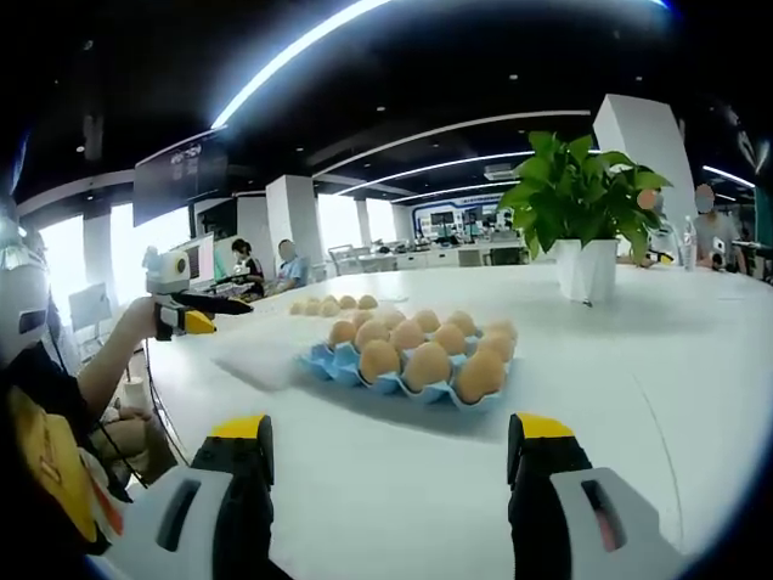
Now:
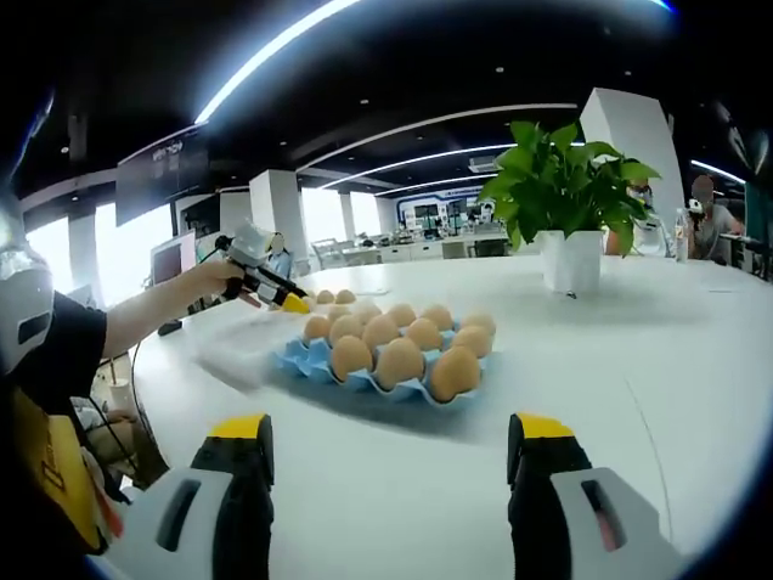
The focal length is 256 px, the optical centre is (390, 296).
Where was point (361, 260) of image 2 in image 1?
[377, 267]
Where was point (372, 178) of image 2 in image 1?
[388, 185]
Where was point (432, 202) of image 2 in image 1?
[447, 209]
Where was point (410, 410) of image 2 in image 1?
[438, 411]
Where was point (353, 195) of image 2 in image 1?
[369, 201]
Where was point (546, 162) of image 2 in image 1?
[563, 172]
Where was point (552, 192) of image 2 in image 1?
[569, 202]
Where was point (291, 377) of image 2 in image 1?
[317, 379]
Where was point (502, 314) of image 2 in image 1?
[521, 321]
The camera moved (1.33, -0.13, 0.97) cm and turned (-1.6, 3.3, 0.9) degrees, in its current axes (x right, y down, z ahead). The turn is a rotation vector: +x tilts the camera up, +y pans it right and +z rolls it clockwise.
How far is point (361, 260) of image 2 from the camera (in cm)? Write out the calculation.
Same point in image 1: (377, 267)
Lens distortion: small
Without the rotation = (377, 267) rotated by (1.6, -3.3, -0.9) degrees = (362, 260)
Shift in x = 362 - 361 = 1 px, too small to triangulate
Depth by eye ≈ 322.2 cm
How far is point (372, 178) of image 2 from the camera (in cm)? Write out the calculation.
Same point in image 1: (388, 185)
Lens distortion: too large to triangulate
Depth by eye ≈ 503.2 cm
